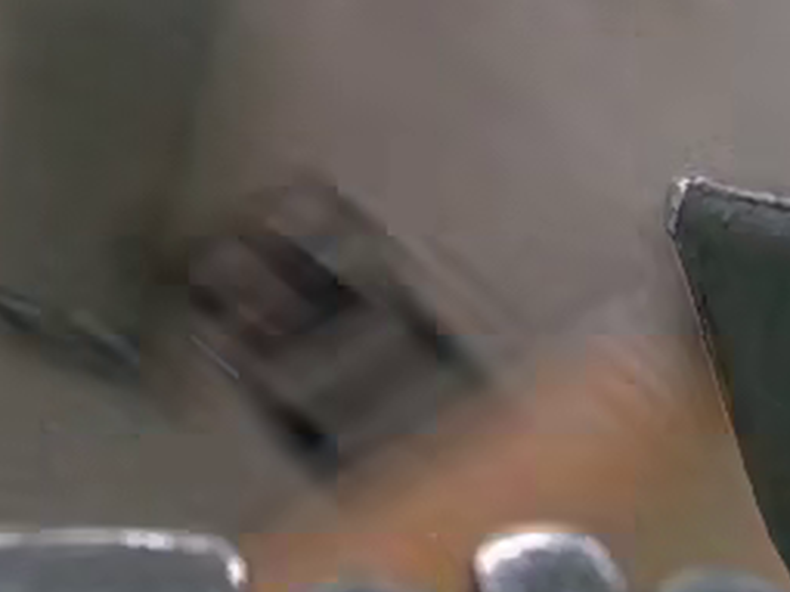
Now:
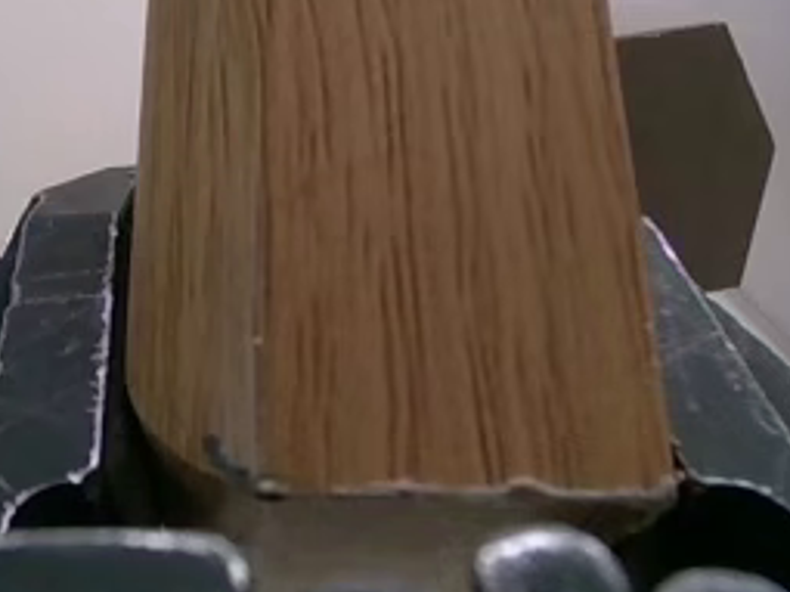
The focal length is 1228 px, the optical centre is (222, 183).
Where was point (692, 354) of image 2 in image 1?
on the gripper
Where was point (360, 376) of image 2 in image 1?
moved
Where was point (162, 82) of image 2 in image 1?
moved
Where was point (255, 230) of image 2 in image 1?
moved
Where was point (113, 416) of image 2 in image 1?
on the gripper
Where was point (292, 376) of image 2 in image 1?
moved
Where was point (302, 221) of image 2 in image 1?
moved
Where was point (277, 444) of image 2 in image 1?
moved
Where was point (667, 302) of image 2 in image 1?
on the gripper
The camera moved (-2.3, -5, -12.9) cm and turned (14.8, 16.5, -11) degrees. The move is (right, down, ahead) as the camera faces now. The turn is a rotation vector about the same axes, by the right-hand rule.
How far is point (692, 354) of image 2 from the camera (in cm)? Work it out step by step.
In image 1: it moves with the camera, so can't triangulate
Depth ≈ 7.0 cm
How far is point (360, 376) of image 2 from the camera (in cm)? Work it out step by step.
In image 1: it moved, so can't triangulate
Depth ≈ 6.0 cm
